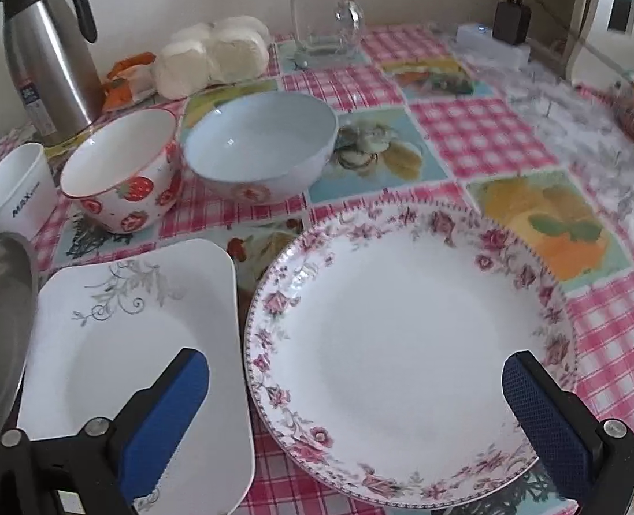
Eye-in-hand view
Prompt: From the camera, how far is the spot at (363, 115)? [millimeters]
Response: It's roughly 335 millimeters from the lens.

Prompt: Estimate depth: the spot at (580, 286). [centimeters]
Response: About 20.1 centimeters.

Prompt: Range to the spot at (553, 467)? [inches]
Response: 2.4 inches.

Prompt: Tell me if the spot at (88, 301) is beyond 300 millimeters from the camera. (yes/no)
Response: no

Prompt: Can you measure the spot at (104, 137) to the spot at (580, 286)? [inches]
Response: Just about 16.3 inches.

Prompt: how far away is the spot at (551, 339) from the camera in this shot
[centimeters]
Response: The depth is 16.7 centimeters.

